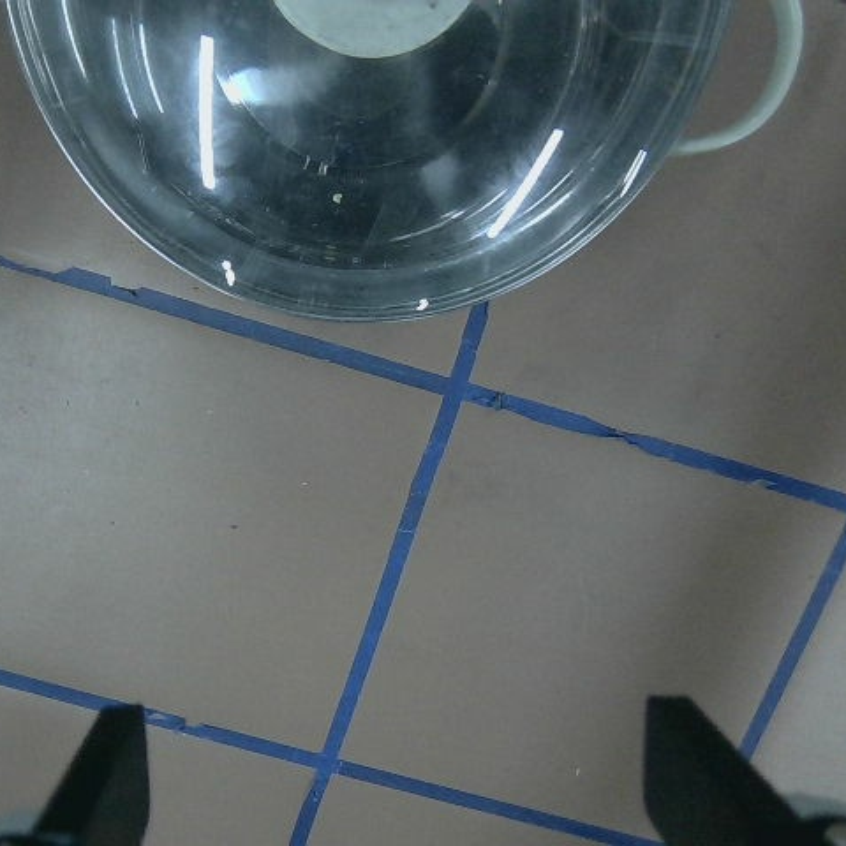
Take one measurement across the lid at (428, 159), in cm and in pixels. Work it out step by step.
Actual span ≈ 20.9 cm
Opposite edges: (71, 159), (661, 159)
Span in the image = 661 - 71 = 590 px
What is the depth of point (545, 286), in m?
0.427
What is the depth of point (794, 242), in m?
0.421
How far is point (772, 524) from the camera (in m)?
0.457
